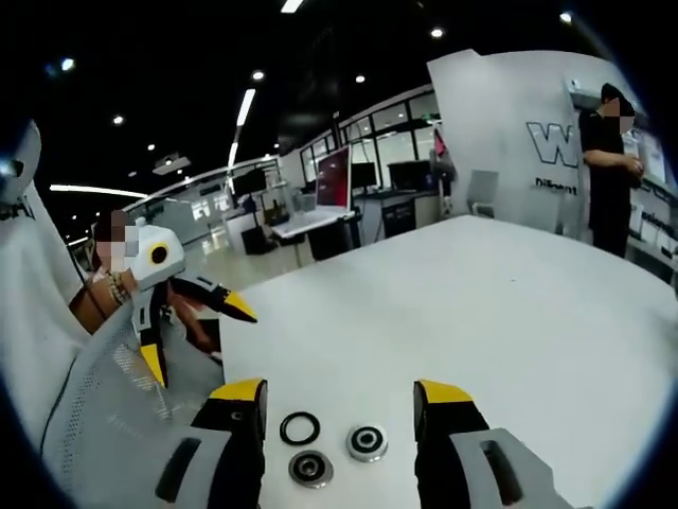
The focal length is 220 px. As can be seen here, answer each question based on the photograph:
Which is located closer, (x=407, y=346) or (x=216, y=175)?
(x=407, y=346)

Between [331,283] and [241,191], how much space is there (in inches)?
132.38

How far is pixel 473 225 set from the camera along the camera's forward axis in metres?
0.846

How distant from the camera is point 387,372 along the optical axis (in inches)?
10.74

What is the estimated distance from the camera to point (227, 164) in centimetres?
432.1

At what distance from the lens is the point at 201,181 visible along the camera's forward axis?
4.196m

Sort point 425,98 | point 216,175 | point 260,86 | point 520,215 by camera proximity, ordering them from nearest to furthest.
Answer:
point 520,215 < point 260,86 < point 425,98 < point 216,175

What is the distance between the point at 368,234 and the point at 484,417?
217.7 centimetres

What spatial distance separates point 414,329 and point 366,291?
166mm

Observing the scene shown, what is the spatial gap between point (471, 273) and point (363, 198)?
6.158ft

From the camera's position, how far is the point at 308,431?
0.206m

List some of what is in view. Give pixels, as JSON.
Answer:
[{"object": "ring", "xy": [300, 428]}]

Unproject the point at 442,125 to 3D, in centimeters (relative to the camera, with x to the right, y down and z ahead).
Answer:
(112.4, -162.1, 192.4)

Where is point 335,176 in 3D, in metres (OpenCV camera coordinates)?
(-0.022, -0.354, 0.786)

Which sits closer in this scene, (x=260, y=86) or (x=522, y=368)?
(x=522, y=368)

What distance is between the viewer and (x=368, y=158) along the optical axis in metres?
3.947

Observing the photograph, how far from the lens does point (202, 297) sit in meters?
0.247

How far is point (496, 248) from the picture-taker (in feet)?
1.909
